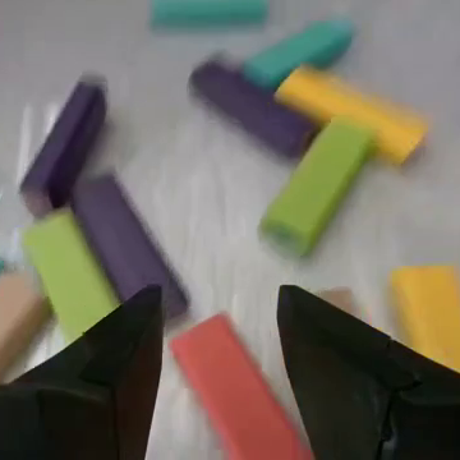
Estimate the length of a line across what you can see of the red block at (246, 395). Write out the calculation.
True size: about 2.3 cm
Opposite edges: (209, 416), (267, 384)
Size in the image = sqrt((267 - 209)^2 + (416 - 384)^2) = 66 px
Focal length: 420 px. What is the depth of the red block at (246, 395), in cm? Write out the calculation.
Depth = focal length * true size / size in the image = 420 * 2.3 / 66 = 14.6 cm
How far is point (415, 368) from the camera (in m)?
0.062
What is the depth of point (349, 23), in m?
0.251
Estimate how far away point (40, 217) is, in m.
0.203
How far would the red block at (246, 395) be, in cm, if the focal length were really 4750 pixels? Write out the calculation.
Depth = focal length * true size / size in the image = 4750 * 2.3 / 66 = 165.5 cm
